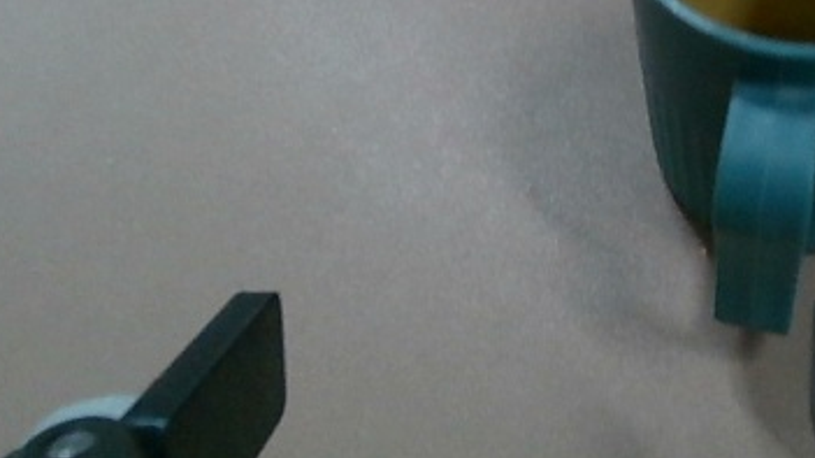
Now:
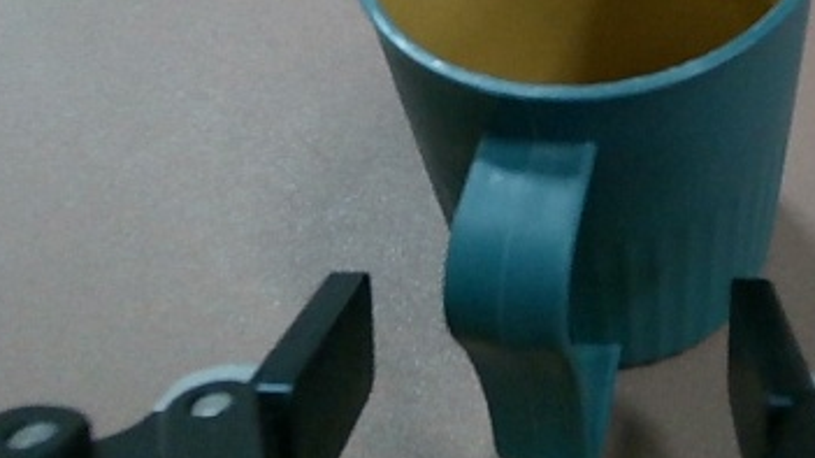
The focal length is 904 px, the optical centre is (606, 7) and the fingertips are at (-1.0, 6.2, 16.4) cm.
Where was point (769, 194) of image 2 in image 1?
out of view
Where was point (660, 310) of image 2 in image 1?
out of view
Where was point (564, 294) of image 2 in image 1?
[809, 204]
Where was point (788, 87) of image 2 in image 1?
out of view
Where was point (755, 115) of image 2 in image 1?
out of view
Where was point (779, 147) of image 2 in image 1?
out of view
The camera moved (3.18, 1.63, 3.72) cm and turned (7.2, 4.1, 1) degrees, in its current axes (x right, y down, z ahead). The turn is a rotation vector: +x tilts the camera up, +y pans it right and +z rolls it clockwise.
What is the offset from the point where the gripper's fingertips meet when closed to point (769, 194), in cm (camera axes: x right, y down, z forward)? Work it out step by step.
Match in image 1: out of view, so can't triangulate
Depth by eye ≈ 18.1 cm
Right of the camera = (x − centre x) × depth ÷ focal length = (769 − 606) × 18.1 ÷ 904 = 3.3 cm
Down from the camera = (y − centre y) × depth ÷ focal length = (194 − 7) × 18.1 ÷ 904 = 3.7 cm
Offset = (right, down, depth) − fingertips = (3.3, 3.7, 18.1) − (-1.0, 6.2, 16.4) = (4.3, -2.5, 1.7) cm
Would closing now pinch that exact spot? no
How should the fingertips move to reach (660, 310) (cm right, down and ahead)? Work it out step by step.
Match in image 1: out of view, so can't triangulate
Depth by eye ≈ 17.8 cm
Right of the camera = (x − centre x) × depth ÷ focal length = (660 − 606) × 17.8 ÷ 904 = 1.1 cm
Down from the camera = (y − centre y) × depth ÷ focal length = (310 − 7) × 17.8 ÷ 904 = 6.0 cm
Offset = (right, down, depth) − fingertips = (1.1, 6.0, 17.8) − (-1.0, 6.2, 16.4) = (2.1, -0.2, 1.4) cm
Would closing now pinch that exact spot? maybe
